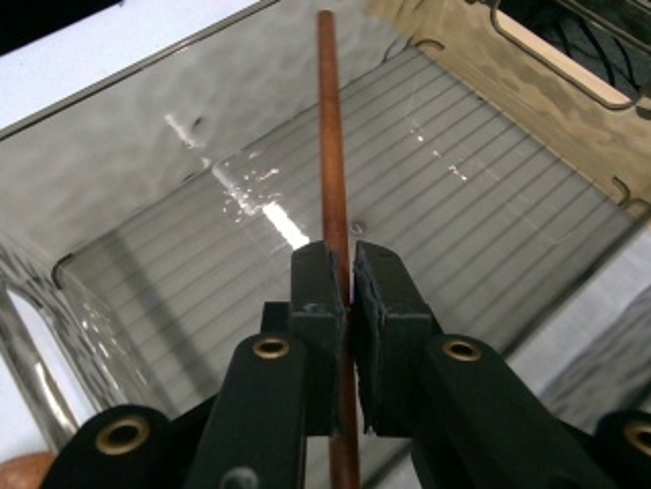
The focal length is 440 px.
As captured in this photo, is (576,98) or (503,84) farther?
(503,84)

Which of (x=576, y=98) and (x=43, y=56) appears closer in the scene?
(x=576, y=98)

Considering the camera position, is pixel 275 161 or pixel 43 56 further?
pixel 43 56

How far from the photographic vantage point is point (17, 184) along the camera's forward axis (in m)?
0.157

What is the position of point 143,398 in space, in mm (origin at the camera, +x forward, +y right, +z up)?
(176, -75, -63)

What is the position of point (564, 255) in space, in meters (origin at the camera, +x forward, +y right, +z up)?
(0.216, 0.112, -0.005)

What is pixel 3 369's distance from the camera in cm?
18.0

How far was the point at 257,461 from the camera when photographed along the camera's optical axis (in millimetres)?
47

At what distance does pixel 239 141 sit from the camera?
8.97 inches

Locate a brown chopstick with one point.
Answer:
[332,153]

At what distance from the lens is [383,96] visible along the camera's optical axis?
0.254m

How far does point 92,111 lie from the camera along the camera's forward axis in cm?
15.8

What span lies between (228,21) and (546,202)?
0.173 m

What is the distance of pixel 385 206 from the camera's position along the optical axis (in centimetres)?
22.3

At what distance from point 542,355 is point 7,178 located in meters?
0.223

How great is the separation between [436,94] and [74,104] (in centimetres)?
18.9

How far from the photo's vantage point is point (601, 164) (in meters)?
0.235

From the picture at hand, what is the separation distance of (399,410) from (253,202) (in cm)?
16.1
